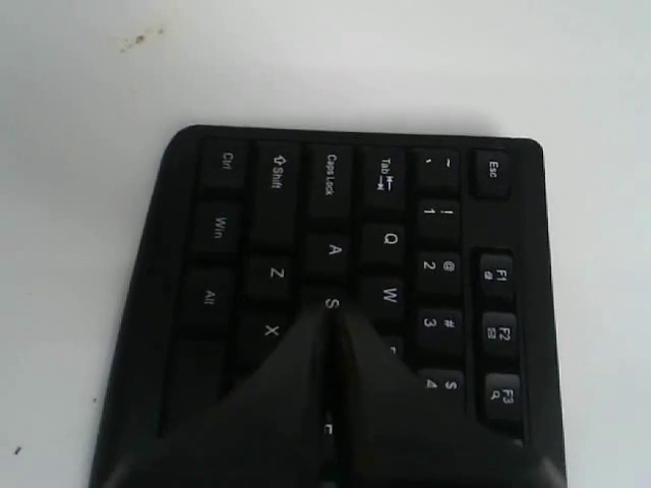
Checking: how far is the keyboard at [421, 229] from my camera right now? Approx. 17.0 centimeters
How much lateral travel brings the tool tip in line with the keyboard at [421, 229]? Right by 3.2 centimeters
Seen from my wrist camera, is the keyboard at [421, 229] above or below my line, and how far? Up by 1.2 centimeters
